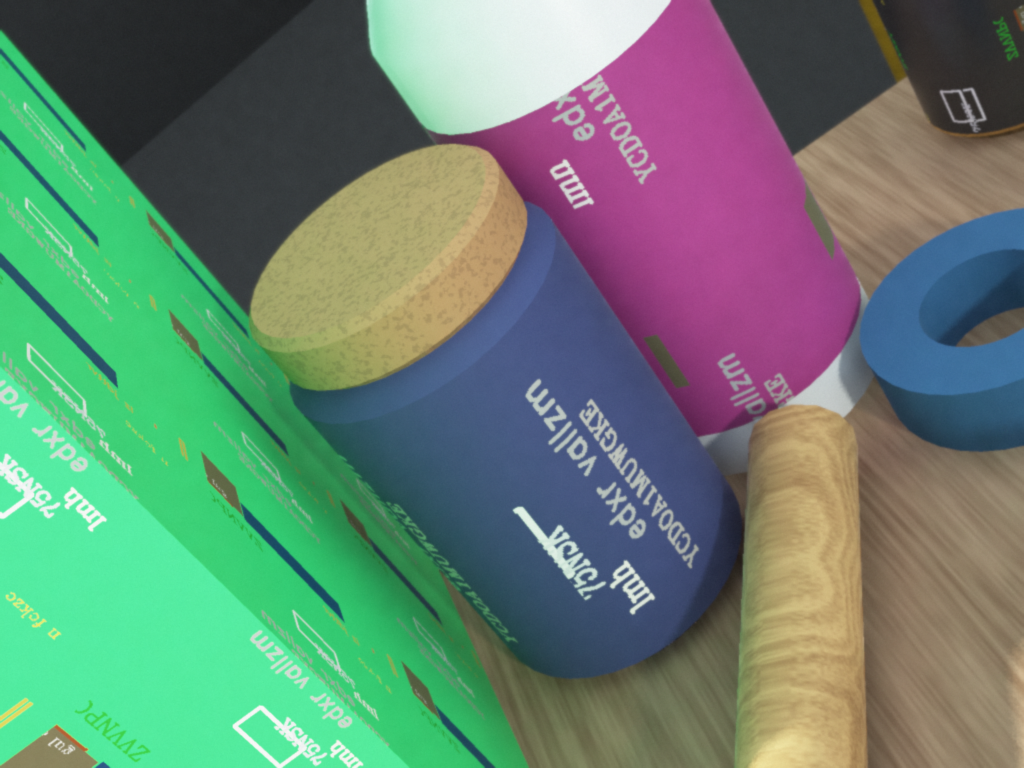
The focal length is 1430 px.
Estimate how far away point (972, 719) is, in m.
0.275
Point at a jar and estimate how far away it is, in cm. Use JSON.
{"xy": [499, 411], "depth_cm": 28.2}
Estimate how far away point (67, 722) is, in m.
0.210
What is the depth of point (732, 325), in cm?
33.1
